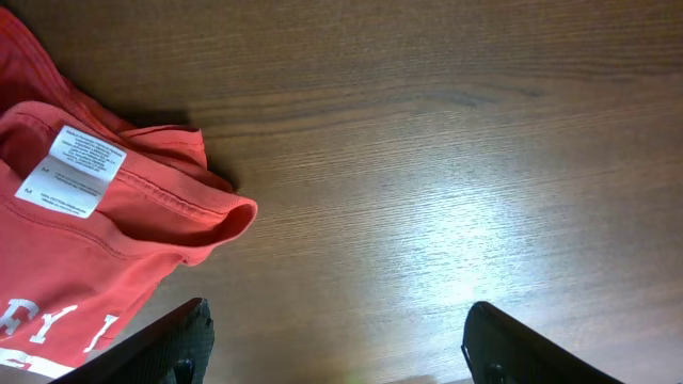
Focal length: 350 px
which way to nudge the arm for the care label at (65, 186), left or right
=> Left
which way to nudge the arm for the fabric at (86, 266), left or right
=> Left
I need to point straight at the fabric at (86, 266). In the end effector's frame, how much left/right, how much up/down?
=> Left by 17.6 cm, then down by 7.6 cm
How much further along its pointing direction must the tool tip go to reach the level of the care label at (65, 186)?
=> 13.2 cm
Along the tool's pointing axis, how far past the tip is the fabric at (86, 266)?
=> 12.2 cm
